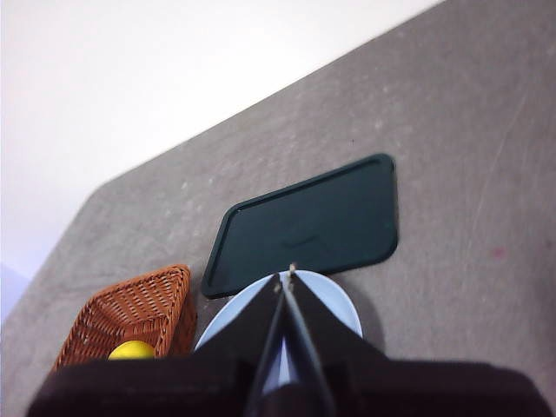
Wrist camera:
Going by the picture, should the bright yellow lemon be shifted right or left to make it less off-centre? right
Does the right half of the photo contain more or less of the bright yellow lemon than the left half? less
